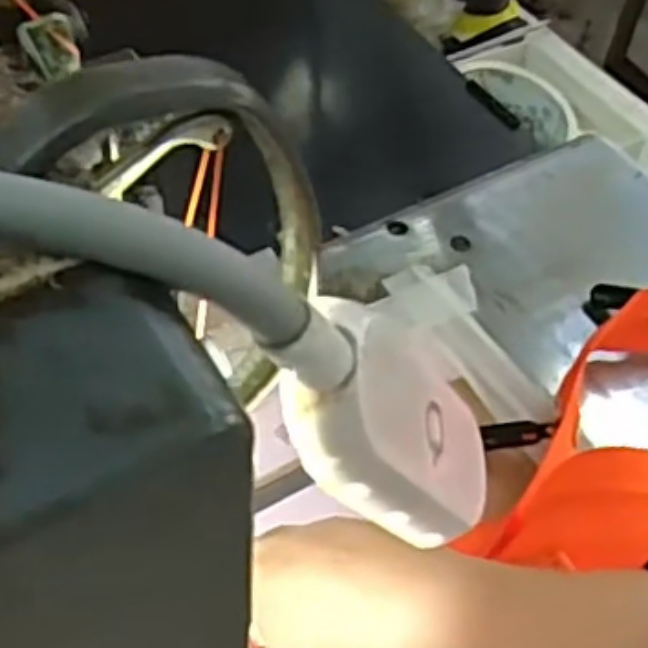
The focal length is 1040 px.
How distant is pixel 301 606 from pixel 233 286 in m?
0.153

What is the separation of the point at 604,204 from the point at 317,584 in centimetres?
28.6

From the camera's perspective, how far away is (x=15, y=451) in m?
0.115

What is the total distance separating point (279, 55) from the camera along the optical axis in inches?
28.03

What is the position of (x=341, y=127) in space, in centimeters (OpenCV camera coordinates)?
(1.3, -15.6, 83.1)

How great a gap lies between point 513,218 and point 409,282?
66mm

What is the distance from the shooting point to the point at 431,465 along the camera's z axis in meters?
0.195

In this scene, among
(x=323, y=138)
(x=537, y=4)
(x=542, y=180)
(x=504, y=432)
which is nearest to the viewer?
(x=504, y=432)

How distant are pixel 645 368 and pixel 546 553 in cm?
14.6

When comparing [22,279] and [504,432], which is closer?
[22,279]

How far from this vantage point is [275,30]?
0.708 metres

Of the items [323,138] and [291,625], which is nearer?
[291,625]

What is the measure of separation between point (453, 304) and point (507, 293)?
25 mm

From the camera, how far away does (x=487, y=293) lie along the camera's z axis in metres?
0.450

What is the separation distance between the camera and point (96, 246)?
0.417 ft

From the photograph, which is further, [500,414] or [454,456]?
[500,414]

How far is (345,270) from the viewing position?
0.458 metres

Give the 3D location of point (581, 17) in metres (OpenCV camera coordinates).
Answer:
(0.433, -0.517, 1.798)

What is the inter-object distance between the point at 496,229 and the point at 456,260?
0.097 feet

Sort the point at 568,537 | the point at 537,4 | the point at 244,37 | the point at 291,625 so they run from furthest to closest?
the point at 537,4, the point at 244,37, the point at 568,537, the point at 291,625

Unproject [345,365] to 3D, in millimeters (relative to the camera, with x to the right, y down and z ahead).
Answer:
(3, 7, 164)

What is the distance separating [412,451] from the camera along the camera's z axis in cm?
18.8

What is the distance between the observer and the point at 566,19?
1.786 metres
